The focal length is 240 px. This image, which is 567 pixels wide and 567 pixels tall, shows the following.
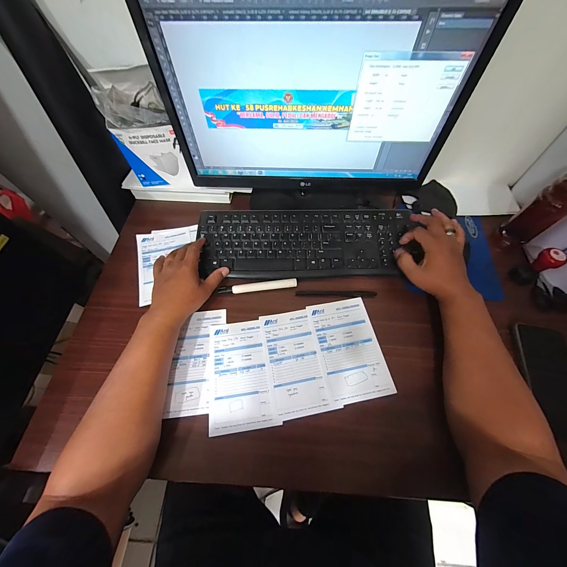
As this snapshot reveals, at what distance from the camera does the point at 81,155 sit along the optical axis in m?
0.477

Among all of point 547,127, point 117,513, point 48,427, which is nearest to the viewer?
point 117,513

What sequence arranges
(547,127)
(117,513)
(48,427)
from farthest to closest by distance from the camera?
1. (547,127)
2. (48,427)
3. (117,513)

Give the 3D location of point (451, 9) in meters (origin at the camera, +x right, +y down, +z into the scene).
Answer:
(0.188, -0.307, 0.270)

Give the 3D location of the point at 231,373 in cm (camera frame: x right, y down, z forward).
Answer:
(-8.3, 14.4, 38.5)

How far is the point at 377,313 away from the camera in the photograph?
43.0cm

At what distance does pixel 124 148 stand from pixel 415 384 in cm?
65.4

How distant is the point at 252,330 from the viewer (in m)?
0.416

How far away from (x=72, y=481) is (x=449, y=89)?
0.670m

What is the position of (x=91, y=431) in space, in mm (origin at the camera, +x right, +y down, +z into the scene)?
(-226, 174, 283)

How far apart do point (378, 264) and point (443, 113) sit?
24.5 cm

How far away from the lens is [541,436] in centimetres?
27.2

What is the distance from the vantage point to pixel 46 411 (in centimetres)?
36.4

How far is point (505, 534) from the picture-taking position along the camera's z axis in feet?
0.755

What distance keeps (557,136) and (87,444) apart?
90.9 centimetres

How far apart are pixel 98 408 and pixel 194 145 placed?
1.365 feet

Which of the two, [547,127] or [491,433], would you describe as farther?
[547,127]

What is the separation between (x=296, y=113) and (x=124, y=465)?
524 mm

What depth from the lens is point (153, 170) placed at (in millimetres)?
484

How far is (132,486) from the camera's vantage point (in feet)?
0.953

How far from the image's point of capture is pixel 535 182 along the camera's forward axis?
49.7 centimetres

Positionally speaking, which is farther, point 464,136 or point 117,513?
point 464,136

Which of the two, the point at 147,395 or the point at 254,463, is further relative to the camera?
the point at 254,463
